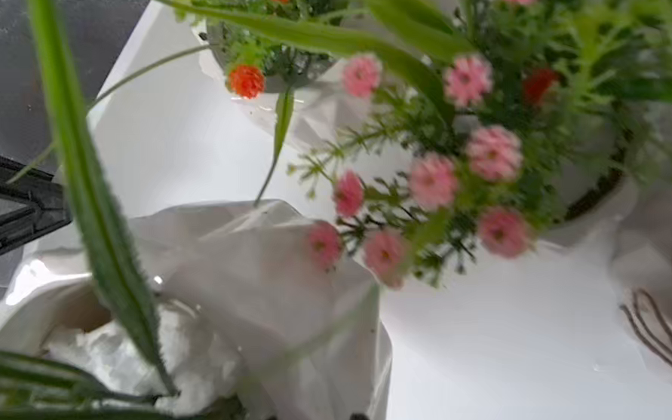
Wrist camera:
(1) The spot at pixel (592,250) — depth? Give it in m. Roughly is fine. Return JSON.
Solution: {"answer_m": 0.23}
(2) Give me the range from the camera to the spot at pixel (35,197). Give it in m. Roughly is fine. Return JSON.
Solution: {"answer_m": 0.21}
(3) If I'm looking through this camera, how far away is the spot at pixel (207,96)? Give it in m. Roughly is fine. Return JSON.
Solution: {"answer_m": 0.30}
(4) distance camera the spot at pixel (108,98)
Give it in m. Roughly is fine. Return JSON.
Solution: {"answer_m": 0.31}
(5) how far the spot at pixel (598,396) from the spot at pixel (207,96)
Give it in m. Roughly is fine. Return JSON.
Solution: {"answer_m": 0.24}
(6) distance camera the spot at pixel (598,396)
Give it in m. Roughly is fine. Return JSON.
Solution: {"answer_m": 0.22}
